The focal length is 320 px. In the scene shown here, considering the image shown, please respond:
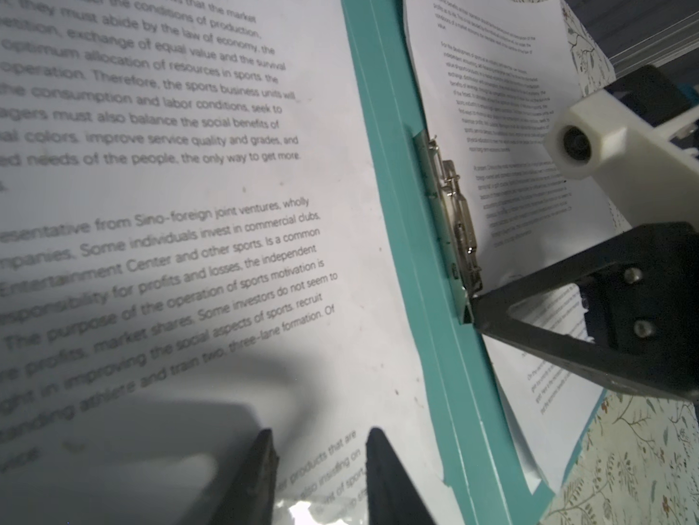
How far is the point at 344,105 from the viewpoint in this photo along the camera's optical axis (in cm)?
13.9

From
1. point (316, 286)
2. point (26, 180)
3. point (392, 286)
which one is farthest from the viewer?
point (392, 286)

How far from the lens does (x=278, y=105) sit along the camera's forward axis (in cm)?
11.7

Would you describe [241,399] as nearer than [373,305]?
Yes

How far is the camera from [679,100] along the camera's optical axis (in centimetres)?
16.2

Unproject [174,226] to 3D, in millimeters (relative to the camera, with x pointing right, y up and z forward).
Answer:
(-50, 9, 87)

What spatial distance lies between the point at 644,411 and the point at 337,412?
40.9cm

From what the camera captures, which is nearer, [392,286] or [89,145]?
[89,145]

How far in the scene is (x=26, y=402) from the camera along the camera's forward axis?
0.202ft

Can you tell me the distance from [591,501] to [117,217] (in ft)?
1.074

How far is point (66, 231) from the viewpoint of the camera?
0.232ft

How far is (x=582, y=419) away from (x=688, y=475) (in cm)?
33.9

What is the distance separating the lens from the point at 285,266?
0.353 ft

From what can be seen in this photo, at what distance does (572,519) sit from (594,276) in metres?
0.157

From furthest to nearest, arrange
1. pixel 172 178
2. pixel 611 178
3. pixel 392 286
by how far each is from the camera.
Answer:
pixel 611 178 → pixel 392 286 → pixel 172 178

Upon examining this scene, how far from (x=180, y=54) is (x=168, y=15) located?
12 mm

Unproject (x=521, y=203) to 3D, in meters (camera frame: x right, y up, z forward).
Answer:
(0.116, 0.038, 0.234)

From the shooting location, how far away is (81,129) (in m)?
0.076

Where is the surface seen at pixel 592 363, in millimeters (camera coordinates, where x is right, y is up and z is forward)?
(102, -40, 146)

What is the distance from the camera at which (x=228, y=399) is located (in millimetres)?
89

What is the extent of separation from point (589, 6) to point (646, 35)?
0.520 ft

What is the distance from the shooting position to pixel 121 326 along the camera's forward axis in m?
0.075

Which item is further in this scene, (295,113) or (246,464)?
(295,113)
